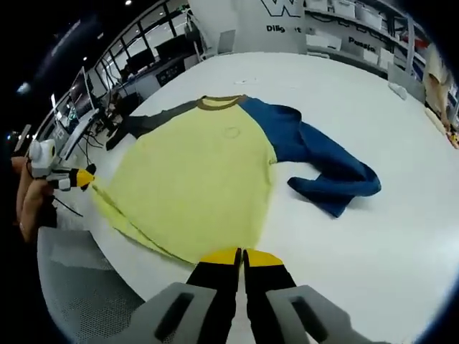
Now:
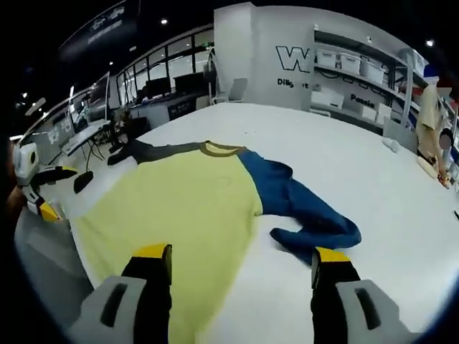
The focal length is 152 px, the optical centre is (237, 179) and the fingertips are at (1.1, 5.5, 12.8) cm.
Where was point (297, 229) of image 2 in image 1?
[315, 176]
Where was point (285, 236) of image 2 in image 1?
[304, 185]
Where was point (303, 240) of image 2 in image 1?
[322, 189]
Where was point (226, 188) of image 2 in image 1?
[235, 139]
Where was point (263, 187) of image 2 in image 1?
[273, 133]
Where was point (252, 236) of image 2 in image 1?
[271, 186]
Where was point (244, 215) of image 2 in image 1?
[259, 165]
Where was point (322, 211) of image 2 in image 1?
[339, 156]
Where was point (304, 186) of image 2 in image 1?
[316, 130]
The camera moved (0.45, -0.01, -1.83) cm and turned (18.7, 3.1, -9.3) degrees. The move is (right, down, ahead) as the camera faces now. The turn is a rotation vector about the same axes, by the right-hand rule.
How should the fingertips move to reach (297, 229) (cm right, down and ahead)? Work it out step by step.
In image 1: (315, 176)
Lens distortion: too large to triangulate
Depth by eye ≈ 21.0 cm
Right of the camera ≈ 9.2 cm
Down from the camera ≈ 7.7 cm
Offset = (right, down, depth) - fingertips = (9.2, 7.7, 21.0) - (1.1, 5.5, 12.8) = (8.1, 2.2, 8.2) cm
Between the fingers? no
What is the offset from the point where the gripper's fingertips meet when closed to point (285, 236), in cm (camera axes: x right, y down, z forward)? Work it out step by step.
In image 1: (304, 185)
Lens distortion: too large to triangulate
Depth by eye ≈ 18.7 cm
Right of the camera ≈ 6.5 cm
Down from the camera ≈ 7.8 cm
Offset = (right, down, depth) - fingertips = (6.5, 7.8, 18.7) - (1.1, 5.5, 12.8) = (5.4, 2.3, 5.9) cm
Between the fingers? no
